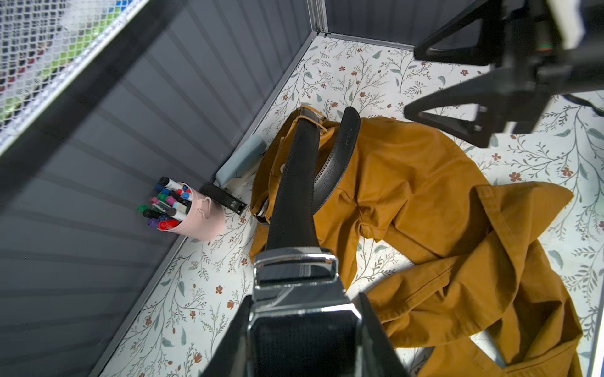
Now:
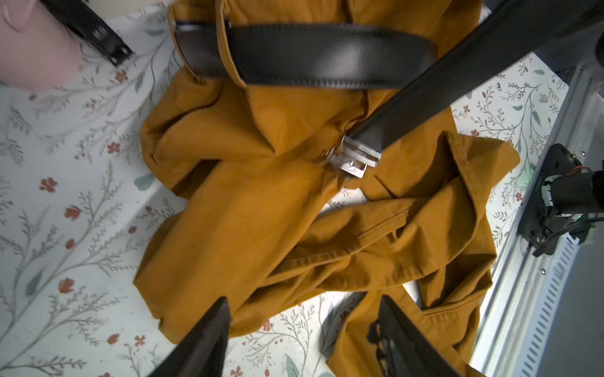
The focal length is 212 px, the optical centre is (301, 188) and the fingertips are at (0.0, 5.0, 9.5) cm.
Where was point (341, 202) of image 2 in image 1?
[392, 269]
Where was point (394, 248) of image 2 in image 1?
[447, 305]
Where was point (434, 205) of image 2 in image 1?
[473, 261]
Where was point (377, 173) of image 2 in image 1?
[417, 240]
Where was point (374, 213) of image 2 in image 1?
[419, 277]
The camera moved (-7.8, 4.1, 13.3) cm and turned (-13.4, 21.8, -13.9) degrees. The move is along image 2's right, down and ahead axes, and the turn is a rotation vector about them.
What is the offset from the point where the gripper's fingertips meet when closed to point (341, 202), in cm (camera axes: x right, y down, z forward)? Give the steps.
Same point in image 1: (392, 269)
Lens distortion: small
Without the rotation = (392, 269) rotated by (13.4, -21.8, 13.9) degrees = (291, 220)
Disparity in x = 291 - 341 = -50 px
Pixels from centre = 291 - 301 = -10 px
Depth = (focal length * move right - pixels from centre * move ahead) / disparity = (212 * (-7.8) - (-10) * 13.3) / (-50) = (-1653.6 - (-133)) / (-50) = -1520.6 / (-50) = 30.4 cm
Right of the camera ~ 5.6 cm
Down from the camera ~ 1.9 cm
From the fingertips = (right, down, depth) - fingertips = (5.6, 1.9, 30.4) - (0.0, 5.0, 9.5) = (5.6, -3.1, 20.9) cm
If I closed now, would that point be between the fingertips? no
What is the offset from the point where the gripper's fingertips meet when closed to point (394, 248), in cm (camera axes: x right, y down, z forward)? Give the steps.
Same point in image 1: (447, 305)
Lens distortion: small
Without the rotation = (447, 305) rotated by (13.4, -21.8, 13.9) degrees = (323, 252)
Disparity in x = 323 - 394 = -71 px
Pixels from centre = 323 - 301 = 22 px
Depth = (focal length * move right - pixels from centre * move ahead) / disparity = (212 * (-7.8) - 22 * 13.3) / (-71) = (-1653.6 - 292.6) / (-71) = -1946.2 / (-71) = 27.4 cm
Right of the camera ~ 11.9 cm
Down from the camera ~ 7.3 cm
From the fingertips = (right, down, depth) - fingertips = (11.9, 7.3, 27.4) - (0.0, 5.0, 9.5) = (11.9, 2.3, 17.9) cm
If I closed now, would that point be between the fingertips? no
